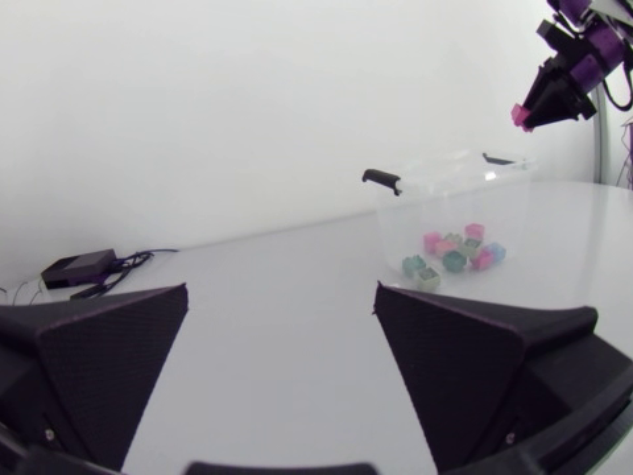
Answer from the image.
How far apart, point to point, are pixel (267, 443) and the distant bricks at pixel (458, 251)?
360 millimeters
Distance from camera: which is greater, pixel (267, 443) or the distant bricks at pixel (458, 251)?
The distant bricks at pixel (458, 251)
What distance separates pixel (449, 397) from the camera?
64 millimeters
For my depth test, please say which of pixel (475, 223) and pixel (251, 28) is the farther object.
Pixel (251, 28)
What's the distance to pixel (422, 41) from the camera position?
684 millimeters
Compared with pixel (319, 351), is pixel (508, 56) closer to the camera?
No
